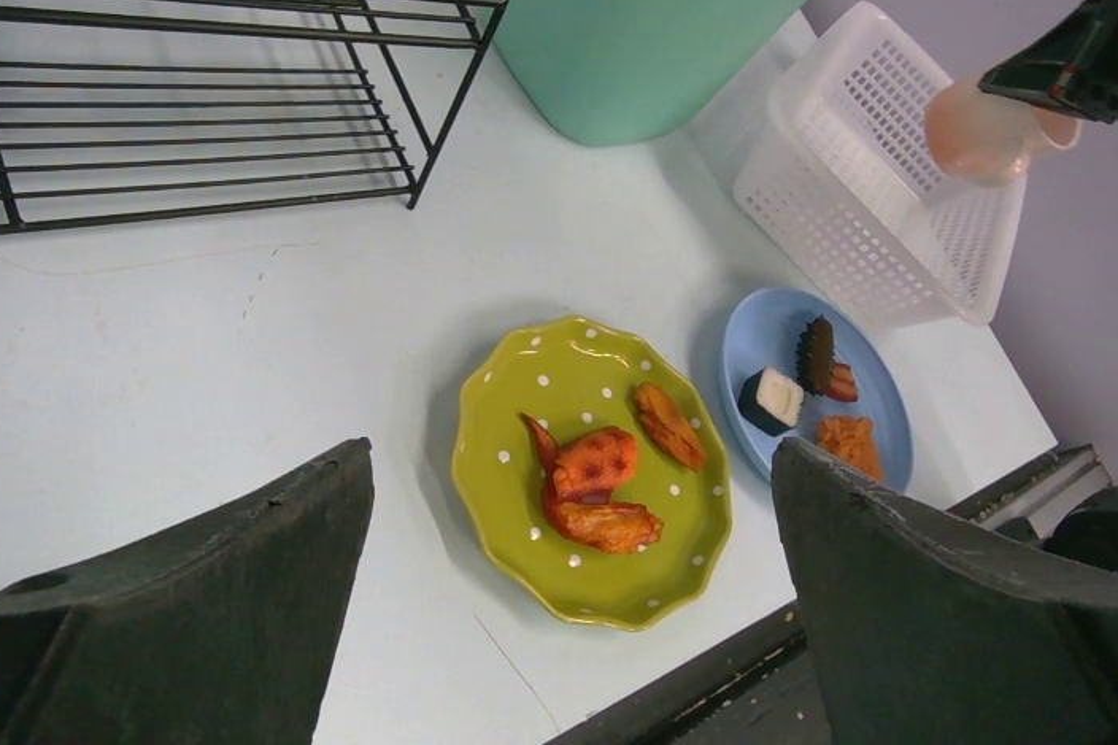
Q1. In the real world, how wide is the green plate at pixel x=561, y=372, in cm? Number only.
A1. 19.1

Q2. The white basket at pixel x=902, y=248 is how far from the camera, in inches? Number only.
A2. 21.5

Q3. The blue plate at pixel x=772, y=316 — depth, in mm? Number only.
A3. 572

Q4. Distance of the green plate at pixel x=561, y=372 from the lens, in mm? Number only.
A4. 450

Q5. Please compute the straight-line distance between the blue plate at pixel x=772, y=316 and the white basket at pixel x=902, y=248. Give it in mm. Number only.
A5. 115

